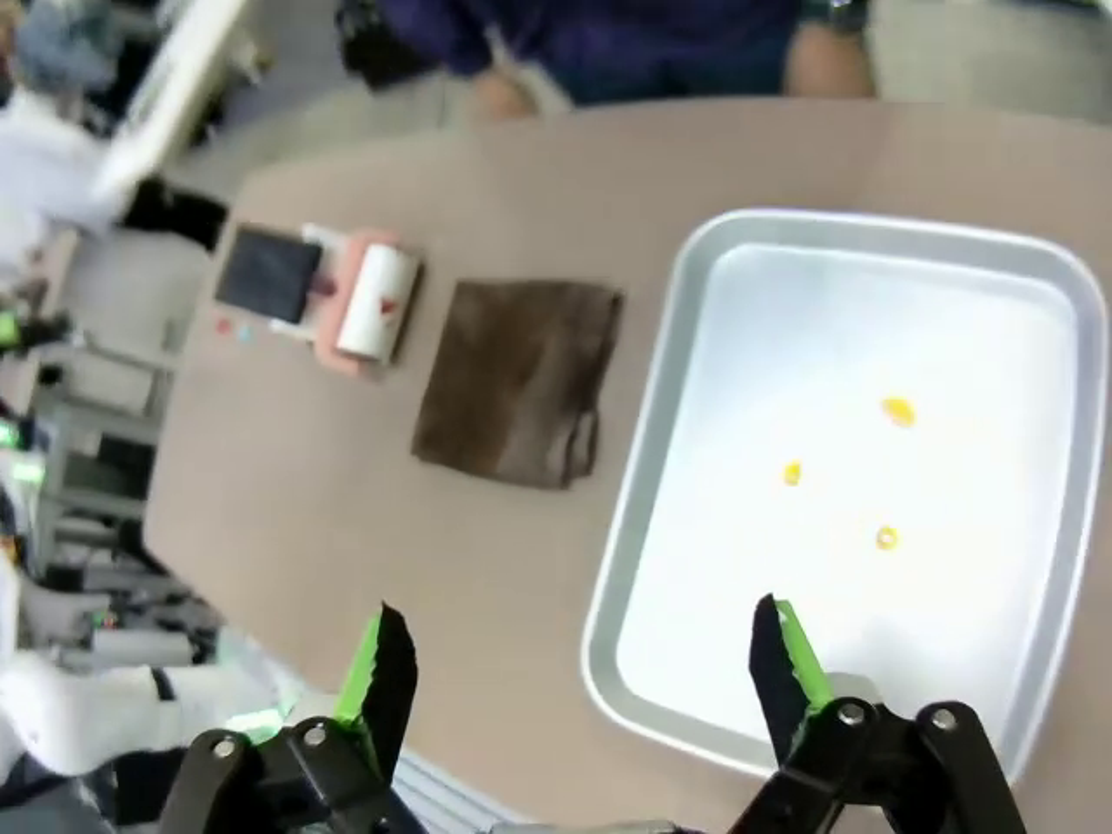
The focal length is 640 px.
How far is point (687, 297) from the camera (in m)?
0.427
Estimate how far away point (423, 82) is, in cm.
205.9
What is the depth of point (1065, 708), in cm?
26.1
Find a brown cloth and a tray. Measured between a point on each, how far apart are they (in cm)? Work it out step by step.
Brown cloth: pixel (523, 357), depth ≈ 49.3 cm
Tray: pixel (871, 430), depth ≈ 36.3 cm
Gap in the image plane ≈ 22.8 cm
Depth gap = 49.3 - 36.3 = 13.0 cm
Total distance = sqrt(gap in the image plane^2 + depth gap^2) = sqrt(22.8^2 + 13.0^2) = 26.2 cm
